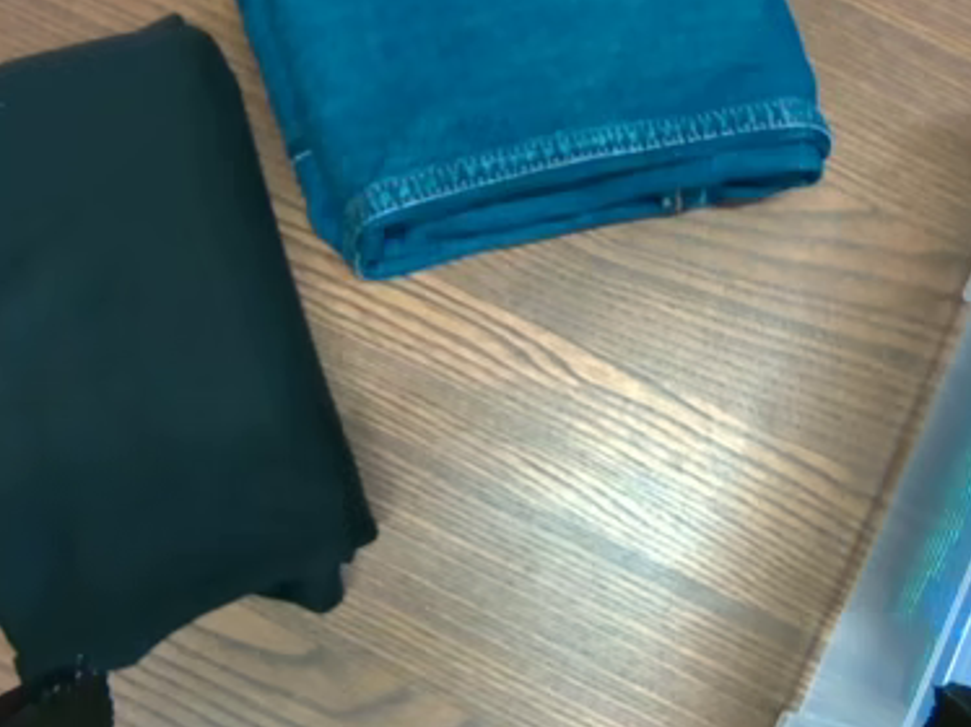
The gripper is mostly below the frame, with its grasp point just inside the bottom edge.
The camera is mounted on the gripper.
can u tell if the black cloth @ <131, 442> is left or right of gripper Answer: left
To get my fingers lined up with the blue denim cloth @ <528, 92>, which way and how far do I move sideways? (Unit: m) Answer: right by 0.006
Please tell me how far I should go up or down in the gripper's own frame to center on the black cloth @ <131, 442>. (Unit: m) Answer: down by 0.071
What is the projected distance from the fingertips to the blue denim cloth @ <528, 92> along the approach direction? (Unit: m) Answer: 0.272
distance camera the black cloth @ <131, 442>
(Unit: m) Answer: 0.306
